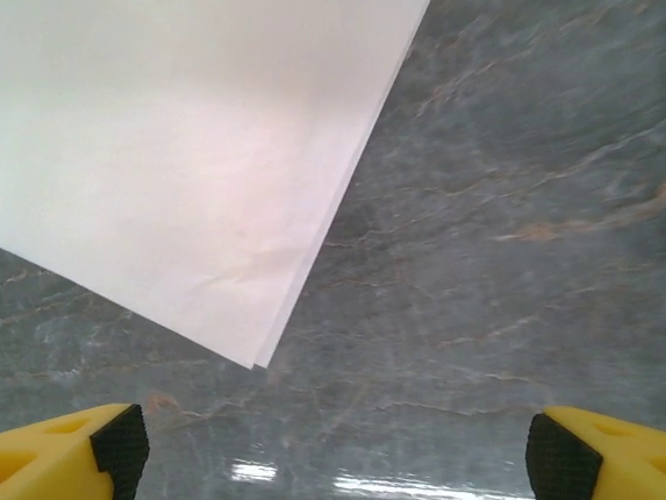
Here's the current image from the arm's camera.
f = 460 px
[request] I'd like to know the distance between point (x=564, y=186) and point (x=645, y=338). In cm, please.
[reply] 9.8cm
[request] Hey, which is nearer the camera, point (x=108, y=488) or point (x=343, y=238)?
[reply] Point (x=108, y=488)
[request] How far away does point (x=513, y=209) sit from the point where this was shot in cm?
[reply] 25.5cm
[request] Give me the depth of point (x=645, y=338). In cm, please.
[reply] 25.6cm
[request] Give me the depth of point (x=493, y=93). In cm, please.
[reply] 25.1cm
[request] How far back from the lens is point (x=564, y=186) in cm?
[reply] 25.3cm
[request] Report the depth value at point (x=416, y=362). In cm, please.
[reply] 26.2cm
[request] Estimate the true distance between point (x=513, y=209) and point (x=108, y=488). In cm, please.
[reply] 23.3cm
